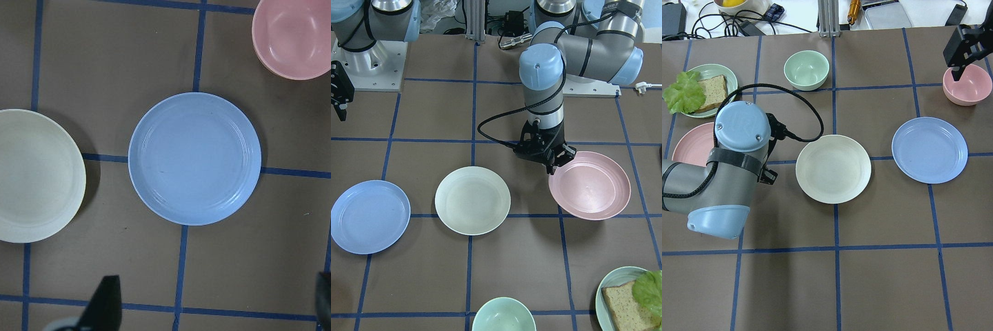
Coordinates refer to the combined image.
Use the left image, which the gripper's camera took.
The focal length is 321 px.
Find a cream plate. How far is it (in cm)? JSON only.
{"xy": [23, 176], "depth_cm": 49.6}
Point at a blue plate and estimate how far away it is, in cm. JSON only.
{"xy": [195, 157], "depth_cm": 50.3}
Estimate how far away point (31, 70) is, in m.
0.489
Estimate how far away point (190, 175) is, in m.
0.505
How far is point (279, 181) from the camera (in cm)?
51.4
